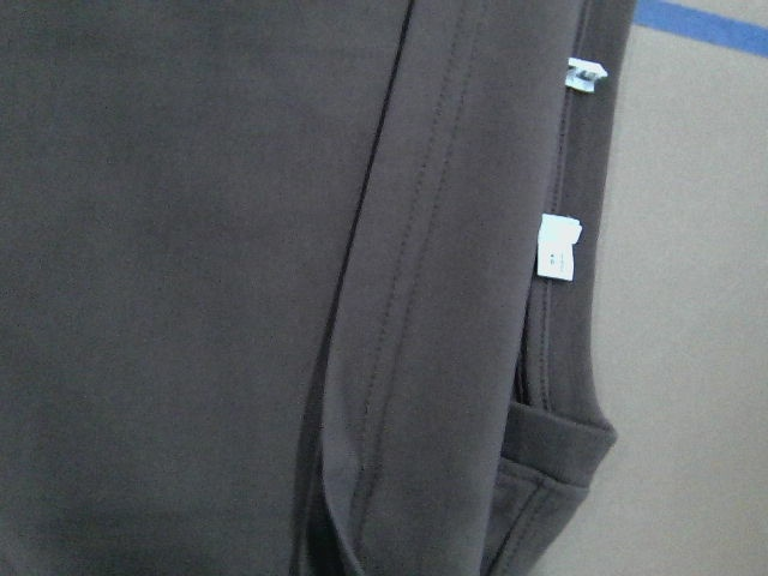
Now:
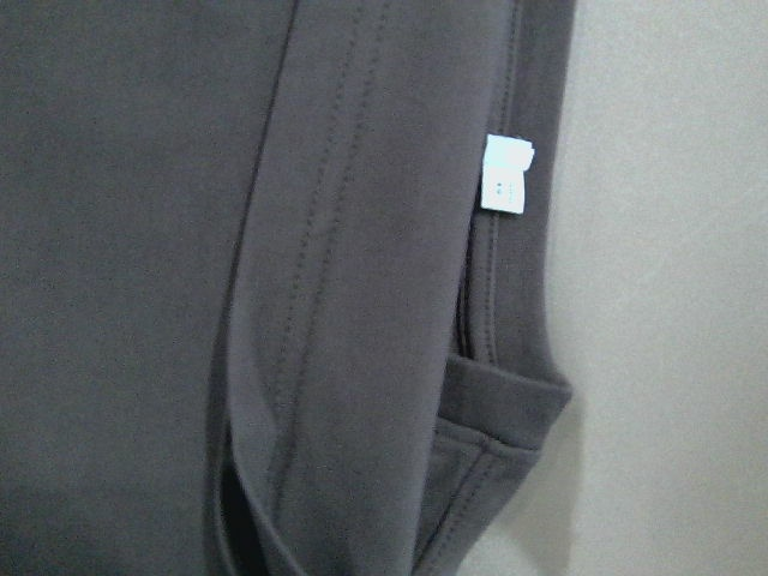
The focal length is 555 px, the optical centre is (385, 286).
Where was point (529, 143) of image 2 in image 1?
[577, 221]
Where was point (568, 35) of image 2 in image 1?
[609, 130]
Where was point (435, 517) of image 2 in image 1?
[496, 546]
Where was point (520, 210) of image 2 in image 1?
[569, 277]
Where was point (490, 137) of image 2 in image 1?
[544, 216]
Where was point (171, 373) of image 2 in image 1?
[275, 414]
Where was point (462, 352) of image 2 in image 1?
[520, 399]
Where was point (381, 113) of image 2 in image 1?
[453, 195]
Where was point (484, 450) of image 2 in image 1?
[539, 486]
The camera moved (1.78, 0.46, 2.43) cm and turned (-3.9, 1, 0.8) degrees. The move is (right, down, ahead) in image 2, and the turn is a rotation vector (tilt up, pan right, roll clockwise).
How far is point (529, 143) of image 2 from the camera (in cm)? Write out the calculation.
Same point in image 1: (577, 221)
Lens distortion: small
With the camera's turn undone = (577, 221) rotated by (3.9, -1, -0.8) degrees = (567, 180)
Shift in x = 567 − 529 = 38 px
Pixels from centre = 567 − 385 = 182 px
Depth = (focal length × move right − pixels from centre × move ahead) ÷ shift = (555 × 1.78 − 182 × 2.43) ÷ 38 = (987.9 − 442.26) ÷ 38 = 545.64 ÷ 38 = 14.4 cm
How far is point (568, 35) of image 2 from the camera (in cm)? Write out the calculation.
Same point in image 1: (609, 130)
Lens distortion: small
With the camera's turn undone = (609, 130) rotated by (3.9, -1, -0.8) degrees = (600, 86)
Shift in y = 86 − 35 = 51 px
Pixels from centre = 86 − 286 = -200 px
Depth = (focal length × move down − pixels from centre × move ahead) ÷ shift = (555 × 0.46 − (-200) × 2.43) ÷ 51 = (255.3 − (-486)) ÷ 51 = 741.3 ÷ 51 = 14.5 cm
